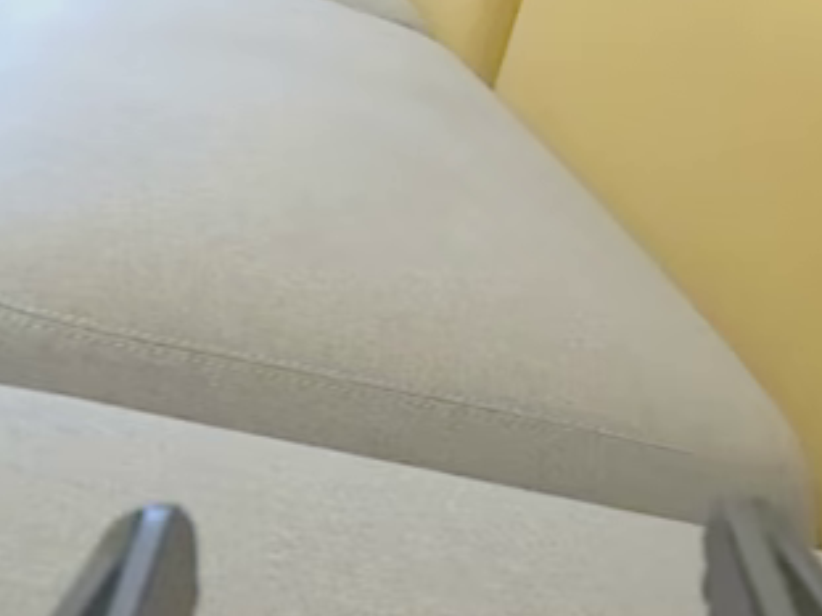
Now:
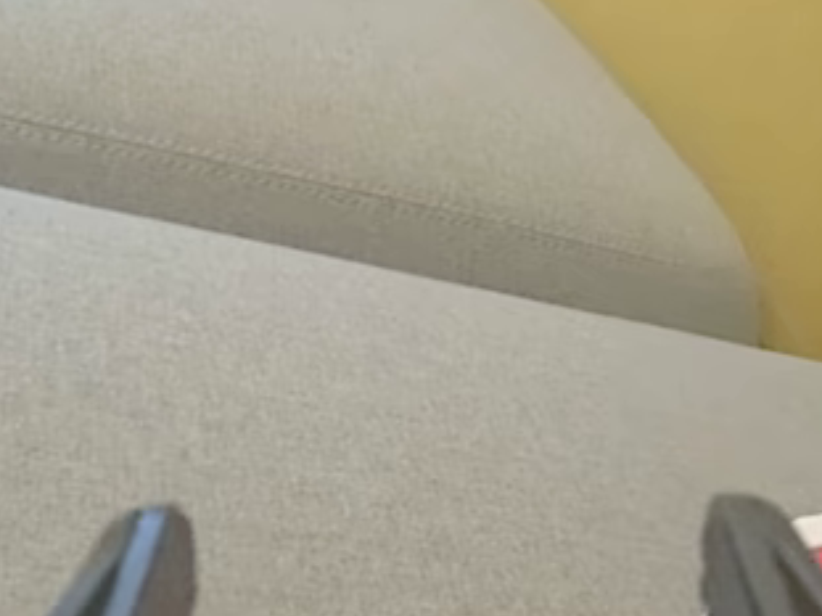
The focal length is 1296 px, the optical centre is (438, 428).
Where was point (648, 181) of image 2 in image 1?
[706, 383]
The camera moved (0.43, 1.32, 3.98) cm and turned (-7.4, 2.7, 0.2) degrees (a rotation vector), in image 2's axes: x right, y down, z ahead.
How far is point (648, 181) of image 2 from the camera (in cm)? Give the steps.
Match in image 1: (706, 383)
Lens distortion: small
Corrected for the turn = (706, 383) rotated by (7.4, -2.7, -0.2) degrees = (645, 214)
Parallax in y = 214 - 181 = 33 px
Pixels from centre = 214 - 428 = -214 px
Depth = (focal length × move down - pixels from centre × move ahead) / parallax = (1296 × 1.32 - (-214) × 3.98) / 33 = (1710.72 - (-851.72)) / 33 = 2562.44 / 33 = 77.6 cm
